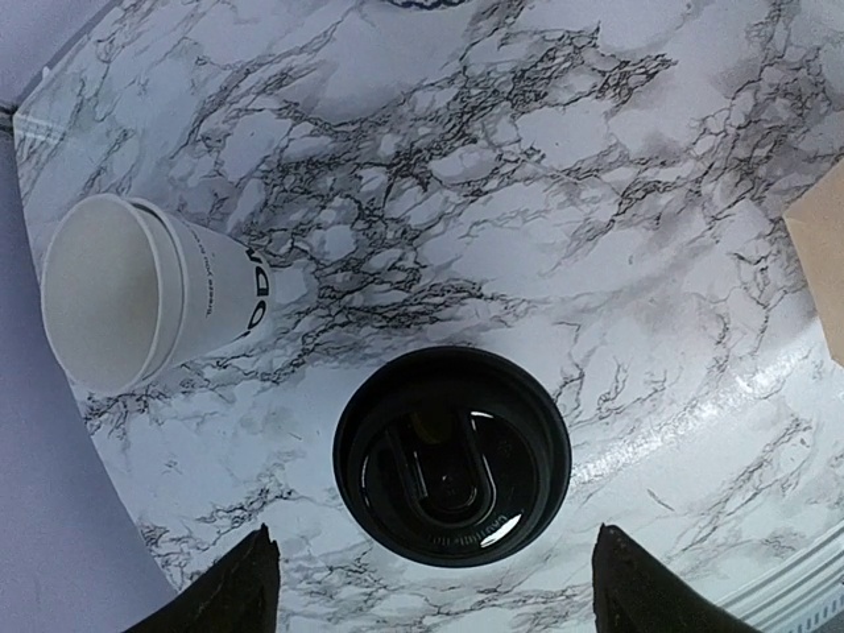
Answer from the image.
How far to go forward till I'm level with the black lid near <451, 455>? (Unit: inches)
To be level with the black lid near <451, 455>, the gripper must still advance 2.0 inches.

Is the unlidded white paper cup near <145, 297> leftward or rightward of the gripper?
The lateral correction needed for the unlidded white paper cup near <145, 297> is to the left.

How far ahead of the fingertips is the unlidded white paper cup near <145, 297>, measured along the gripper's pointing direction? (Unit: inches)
The approach-axis offset between the TCP and the unlidded white paper cup near <145, 297> is 3.7 inches.

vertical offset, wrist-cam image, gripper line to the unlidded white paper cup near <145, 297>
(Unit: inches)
The tool-frame vertical offset from the gripper line to the unlidded white paper cup near <145, 297> comes out to 1.1 inches up.

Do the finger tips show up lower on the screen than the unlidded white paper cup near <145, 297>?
Yes.

